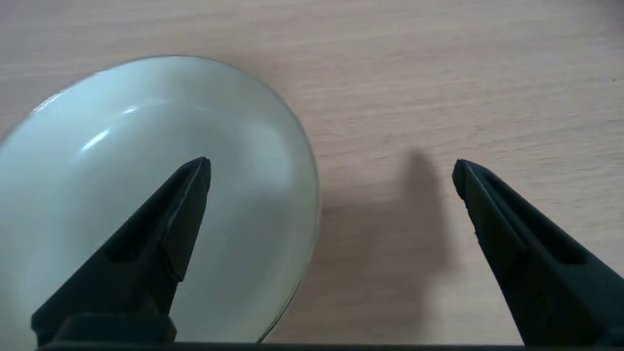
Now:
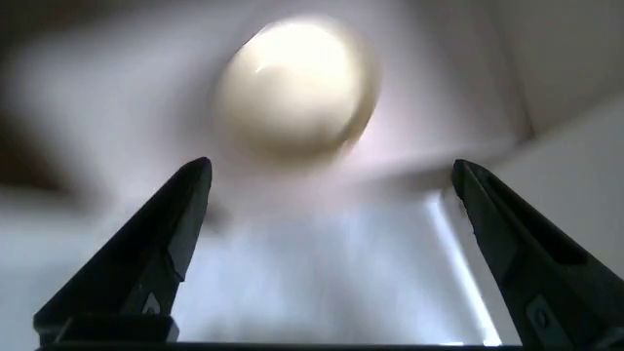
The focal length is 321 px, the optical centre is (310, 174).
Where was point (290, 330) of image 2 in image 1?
out of view
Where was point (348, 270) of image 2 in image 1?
out of view
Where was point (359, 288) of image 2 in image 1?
out of view
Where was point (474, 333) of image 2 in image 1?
out of view
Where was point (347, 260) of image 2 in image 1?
out of view
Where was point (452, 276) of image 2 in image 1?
out of view
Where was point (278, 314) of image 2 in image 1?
out of view
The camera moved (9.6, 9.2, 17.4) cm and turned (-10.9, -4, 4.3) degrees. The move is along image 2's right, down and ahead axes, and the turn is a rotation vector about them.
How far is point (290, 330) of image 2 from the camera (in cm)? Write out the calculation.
Same point in image 1: out of view, so can't triangulate
Depth ≈ 65.1 cm
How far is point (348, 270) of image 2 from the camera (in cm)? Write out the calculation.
Same point in image 1: out of view, so can't triangulate
Depth ≈ 64.7 cm
